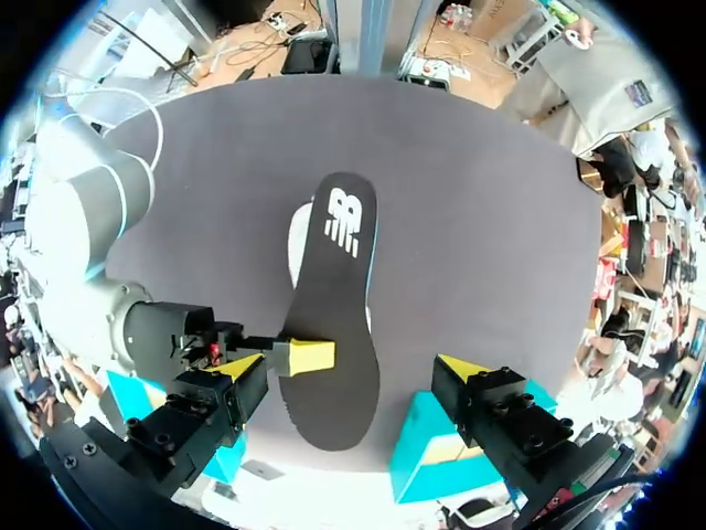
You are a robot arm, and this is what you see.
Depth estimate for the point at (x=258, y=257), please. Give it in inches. about 15.9 in
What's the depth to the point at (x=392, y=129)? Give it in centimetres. about 37.2 cm
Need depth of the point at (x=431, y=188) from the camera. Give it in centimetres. about 38.8 cm
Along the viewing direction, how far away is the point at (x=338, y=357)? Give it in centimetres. about 18.6 cm
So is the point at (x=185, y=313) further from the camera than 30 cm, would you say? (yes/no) no
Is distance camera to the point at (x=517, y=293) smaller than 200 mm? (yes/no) no
